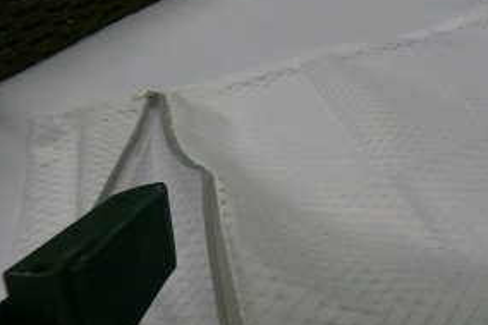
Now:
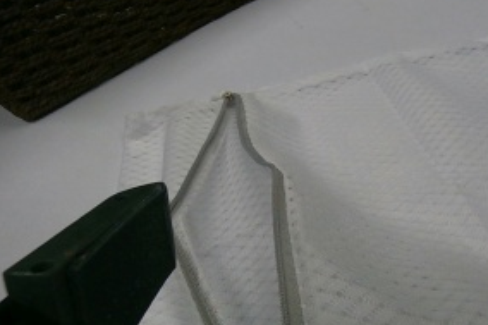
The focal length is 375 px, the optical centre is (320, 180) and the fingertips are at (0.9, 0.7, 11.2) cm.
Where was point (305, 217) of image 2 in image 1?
[239, 219]
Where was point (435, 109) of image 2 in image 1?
[366, 103]
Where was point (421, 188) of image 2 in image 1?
[356, 182]
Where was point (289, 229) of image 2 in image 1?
[223, 233]
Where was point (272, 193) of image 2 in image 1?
[203, 196]
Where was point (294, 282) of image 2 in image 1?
[231, 289]
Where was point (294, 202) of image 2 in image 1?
[227, 204]
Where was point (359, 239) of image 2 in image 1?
[298, 238]
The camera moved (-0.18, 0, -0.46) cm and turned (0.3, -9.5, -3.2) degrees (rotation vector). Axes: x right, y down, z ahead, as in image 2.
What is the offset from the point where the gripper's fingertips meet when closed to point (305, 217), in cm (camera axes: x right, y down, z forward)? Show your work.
In image 1: (239, 219)
Lens distortion: small
Without the rotation = (239, 219) rotated by (-0.3, 9.5, 3.2) degrees = (300, 217)
Parallax in x = 300 - 305 = -5 px, too small to triangulate
Estimated depth ~ 19.5 cm
Right of the camera = (x - centre x) * depth / focal length = (305 - 320) * 19.5 / 375 = -0.8 cm
Down from the camera = (y - centre y) * depth / focal length = (217 - 180) * 19.5 / 375 = 1.9 cm
From the fingertips = (right, down, depth) - fingertips = (-0.8, 1.9, 19.5) - (0.9, 0.7, 11.2) = (-1.7, 1.2, 8.3) cm
Between the fingers? no
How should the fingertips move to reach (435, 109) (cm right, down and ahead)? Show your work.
In image 1: (366, 103)
Lens distortion: small
Without the rotation = (366, 103) rotated by (-0.3, 9.5, 3.2) degrees = (435, 107)
Parallax in y = 107 - 109 = -2 px, too small to triangulate
Estimated depth ~ 25.5 cm
Right of the camera = (x - centre x) * depth / focal length = (435 - 320) * 25.5 / 375 = 7.8 cm
Down from the camera = (y - centre y) * depth / focal length = (109 - 180) * 25.5 / 375 = -4.8 cm
From the fingertips = (right, down, depth) - fingertips = (7.8, -4.8, 25.5) - (0.9, 0.7, 11.2) = (6.9, -5.5, 14.3) cm
Between the fingers? no
